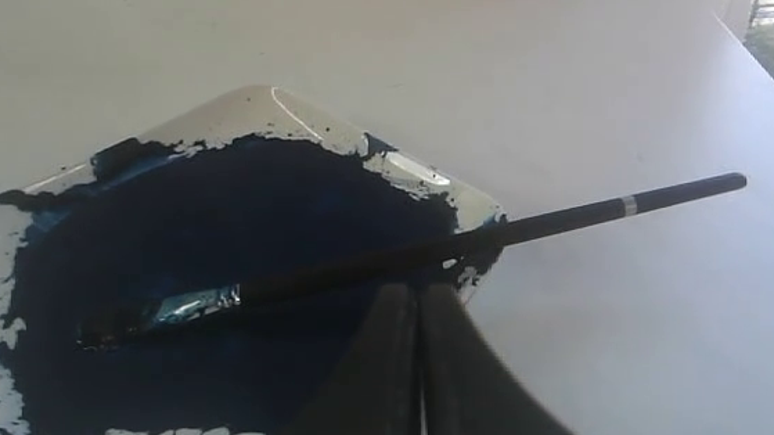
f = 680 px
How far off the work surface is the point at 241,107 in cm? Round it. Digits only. 2
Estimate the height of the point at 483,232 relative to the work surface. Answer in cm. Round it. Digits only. 2
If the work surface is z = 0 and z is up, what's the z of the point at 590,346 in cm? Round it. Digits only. 0
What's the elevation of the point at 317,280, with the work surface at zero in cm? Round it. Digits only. 2
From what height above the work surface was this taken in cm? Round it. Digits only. 25
